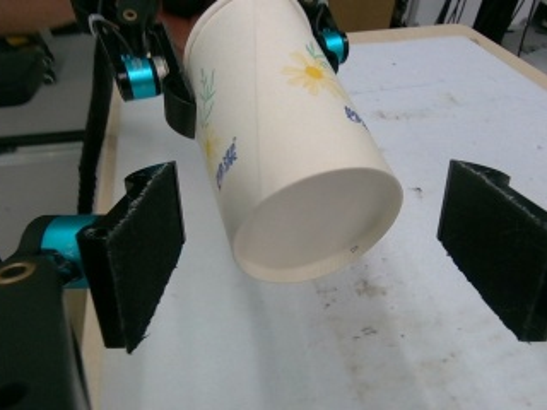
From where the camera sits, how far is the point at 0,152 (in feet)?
4.432

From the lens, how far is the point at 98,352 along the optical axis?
22.4cm

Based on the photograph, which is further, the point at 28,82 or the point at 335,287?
the point at 28,82

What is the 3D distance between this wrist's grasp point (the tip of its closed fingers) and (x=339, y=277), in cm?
15.9

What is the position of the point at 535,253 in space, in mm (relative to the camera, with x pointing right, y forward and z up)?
(48, 67, -9)

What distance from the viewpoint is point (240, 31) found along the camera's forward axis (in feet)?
0.398

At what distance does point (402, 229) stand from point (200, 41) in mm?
219

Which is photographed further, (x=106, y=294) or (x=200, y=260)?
(x=200, y=260)

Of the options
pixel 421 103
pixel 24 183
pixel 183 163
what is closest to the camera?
pixel 183 163

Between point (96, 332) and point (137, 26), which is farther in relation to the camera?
point (96, 332)

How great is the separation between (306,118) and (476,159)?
315mm

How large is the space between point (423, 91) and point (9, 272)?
467 mm

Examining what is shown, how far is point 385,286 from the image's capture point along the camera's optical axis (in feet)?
0.837

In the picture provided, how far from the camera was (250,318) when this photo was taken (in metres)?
0.240

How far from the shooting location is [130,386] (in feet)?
0.691

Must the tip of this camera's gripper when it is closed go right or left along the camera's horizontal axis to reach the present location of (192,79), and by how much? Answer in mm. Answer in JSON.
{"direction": "left", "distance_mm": 40}

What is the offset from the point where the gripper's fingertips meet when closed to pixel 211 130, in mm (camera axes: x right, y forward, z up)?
(-31, 3, 29)

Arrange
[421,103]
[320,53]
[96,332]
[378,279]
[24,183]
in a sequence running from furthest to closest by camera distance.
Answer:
[24,183], [421,103], [378,279], [96,332], [320,53]

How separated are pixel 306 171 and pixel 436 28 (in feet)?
2.154

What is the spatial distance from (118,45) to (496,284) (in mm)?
147

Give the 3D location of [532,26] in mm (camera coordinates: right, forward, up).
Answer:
(1687, 2359, 1164)

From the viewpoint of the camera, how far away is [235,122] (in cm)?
10.7

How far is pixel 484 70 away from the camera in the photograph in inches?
19.02

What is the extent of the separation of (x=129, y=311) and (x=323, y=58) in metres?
0.098

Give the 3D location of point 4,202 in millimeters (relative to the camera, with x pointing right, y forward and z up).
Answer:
(-864, 1204, 8)

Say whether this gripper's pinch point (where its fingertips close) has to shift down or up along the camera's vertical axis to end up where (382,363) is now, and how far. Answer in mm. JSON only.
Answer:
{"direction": "down", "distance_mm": 88}

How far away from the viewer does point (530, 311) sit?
0.227ft
